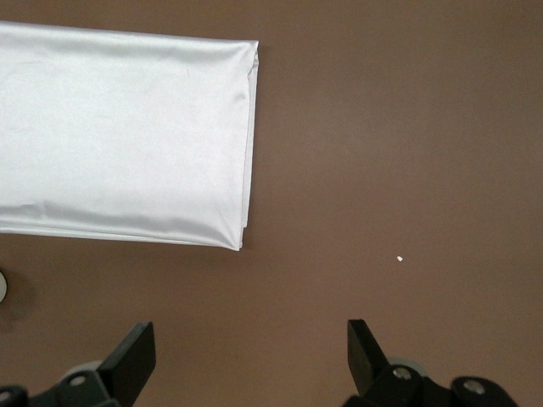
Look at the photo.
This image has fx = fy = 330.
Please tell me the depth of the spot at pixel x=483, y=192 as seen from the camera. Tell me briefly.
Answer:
Roughly 0.58 m.
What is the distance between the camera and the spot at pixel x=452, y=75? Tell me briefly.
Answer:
Estimated at 0.55 m.
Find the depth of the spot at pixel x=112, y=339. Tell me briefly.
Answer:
Maybe 0.61 m.
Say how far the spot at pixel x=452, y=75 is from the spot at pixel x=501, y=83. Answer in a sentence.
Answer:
That's roughly 0.09 m.
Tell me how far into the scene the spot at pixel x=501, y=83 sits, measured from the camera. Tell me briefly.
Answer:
Close to 0.56 m.
